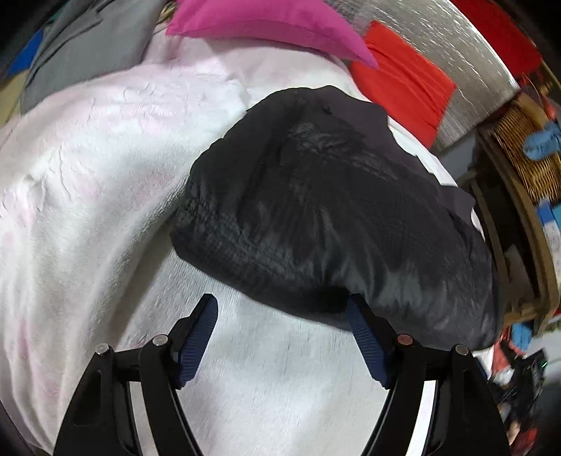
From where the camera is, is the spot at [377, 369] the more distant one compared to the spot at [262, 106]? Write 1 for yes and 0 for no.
0
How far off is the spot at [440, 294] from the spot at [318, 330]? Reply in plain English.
Roughly 10.6 cm in a straight line.
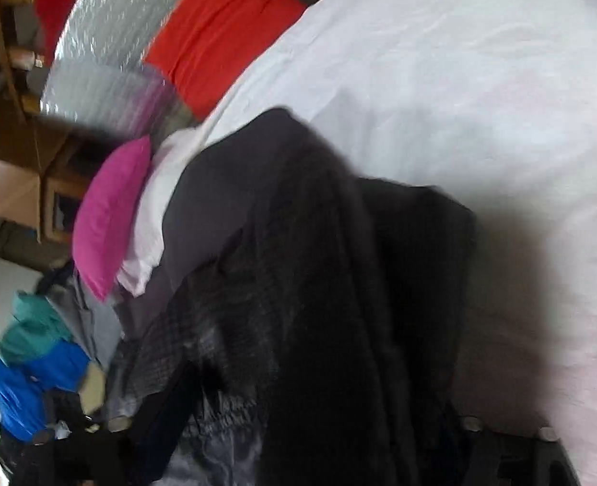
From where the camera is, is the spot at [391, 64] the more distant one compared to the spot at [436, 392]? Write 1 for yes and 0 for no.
1
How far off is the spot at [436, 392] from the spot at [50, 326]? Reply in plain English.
Roughly 115.3 cm in a straight line.
